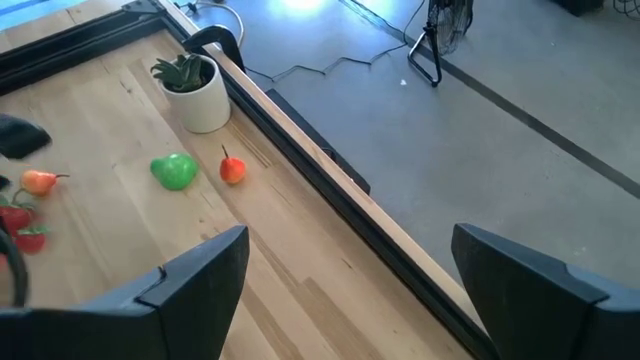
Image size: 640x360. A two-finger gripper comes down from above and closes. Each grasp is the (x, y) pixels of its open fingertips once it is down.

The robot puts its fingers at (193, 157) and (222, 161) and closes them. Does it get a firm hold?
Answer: No

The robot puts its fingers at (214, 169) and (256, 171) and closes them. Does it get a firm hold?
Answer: Yes

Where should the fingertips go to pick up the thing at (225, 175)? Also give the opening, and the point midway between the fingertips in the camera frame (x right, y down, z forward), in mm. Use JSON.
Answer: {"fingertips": [[214, 183], [254, 165]], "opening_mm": 53, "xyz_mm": [-115, -7, 406]}

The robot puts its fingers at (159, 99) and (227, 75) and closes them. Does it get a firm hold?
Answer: Yes

